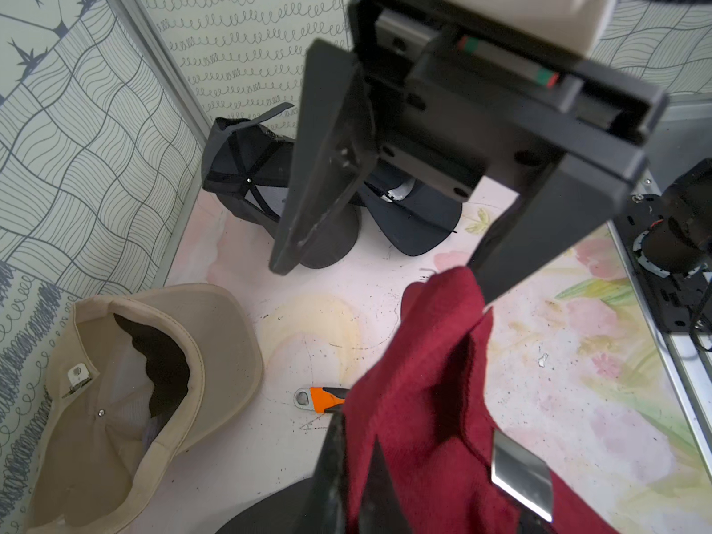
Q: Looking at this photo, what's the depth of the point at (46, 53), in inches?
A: 14.2 inches
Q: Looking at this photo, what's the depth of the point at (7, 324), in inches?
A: 12.7 inches
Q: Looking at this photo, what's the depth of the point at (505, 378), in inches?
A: 15.0 inches
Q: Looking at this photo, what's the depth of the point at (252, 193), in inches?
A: 20.9 inches
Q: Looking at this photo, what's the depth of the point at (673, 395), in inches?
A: 13.9 inches
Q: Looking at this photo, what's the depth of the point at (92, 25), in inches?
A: 16.4 inches
